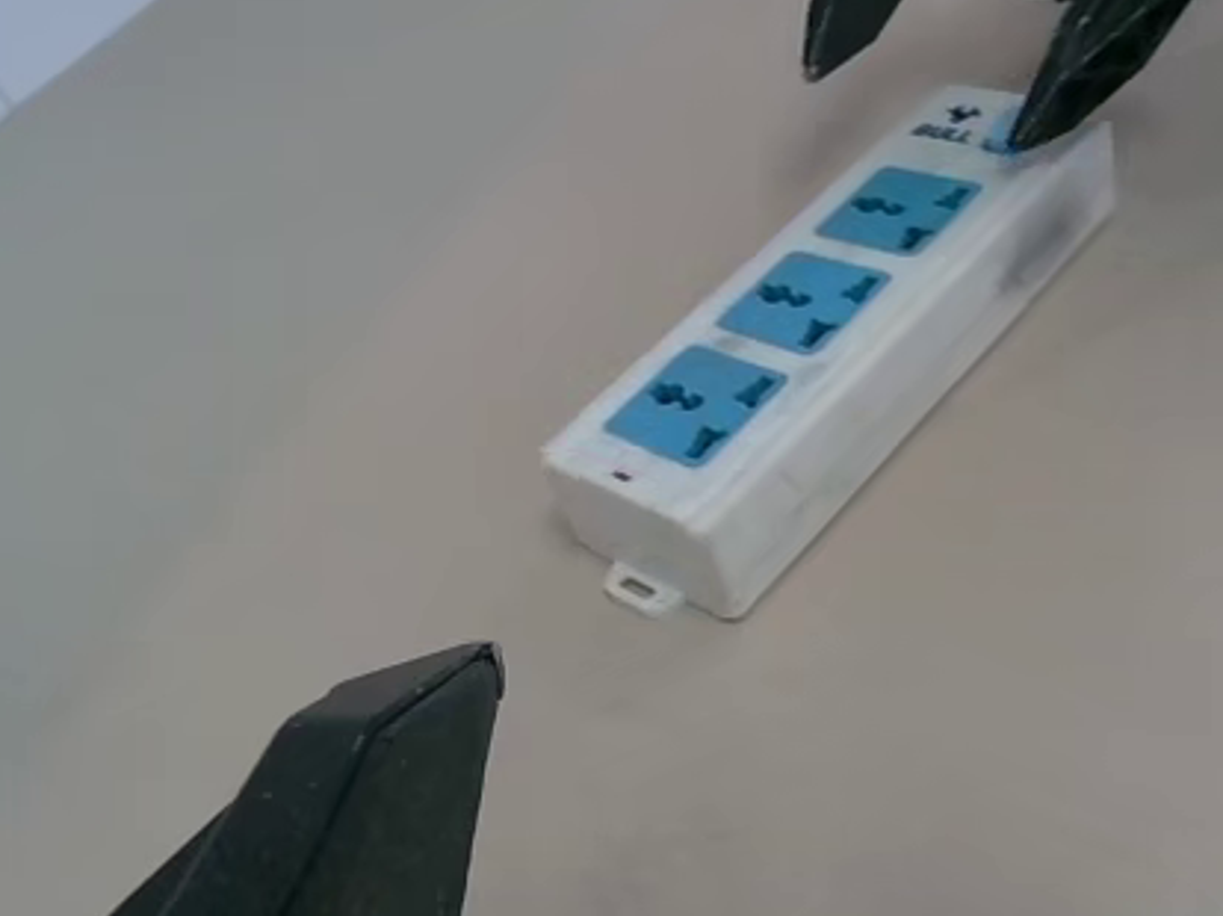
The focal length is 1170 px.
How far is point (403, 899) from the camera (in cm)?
7.8
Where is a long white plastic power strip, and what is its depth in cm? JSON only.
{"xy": [745, 429], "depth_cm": 26.6}
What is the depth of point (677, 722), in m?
0.26
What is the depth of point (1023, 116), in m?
0.30
